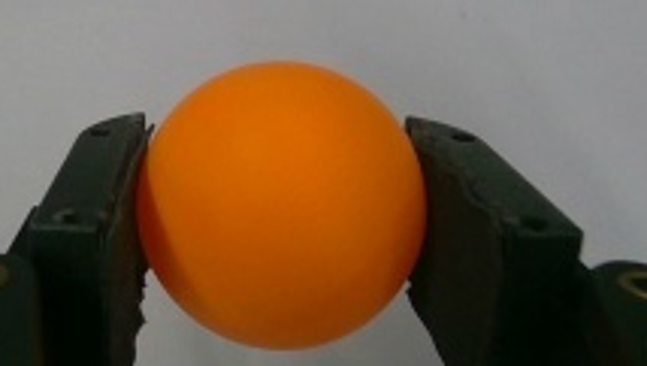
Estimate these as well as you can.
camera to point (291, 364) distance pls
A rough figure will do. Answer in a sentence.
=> Looking through the camera, point (291, 364) is about 17 cm away.
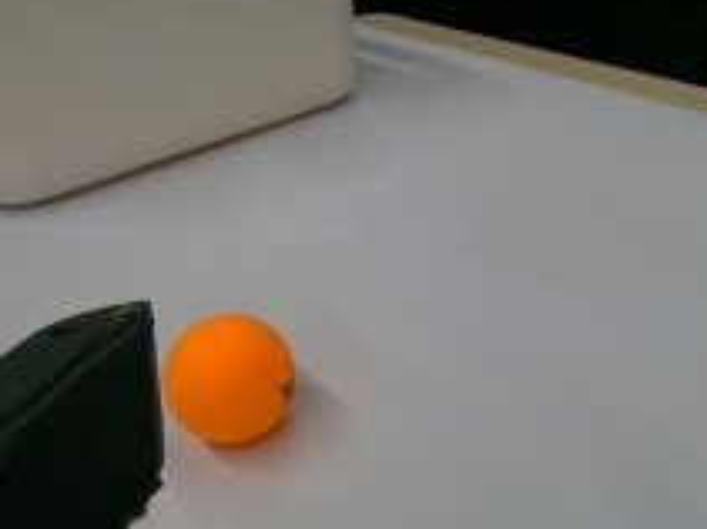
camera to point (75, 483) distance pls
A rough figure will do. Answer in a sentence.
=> Looking through the camera, point (75, 483) is about 7 cm away.
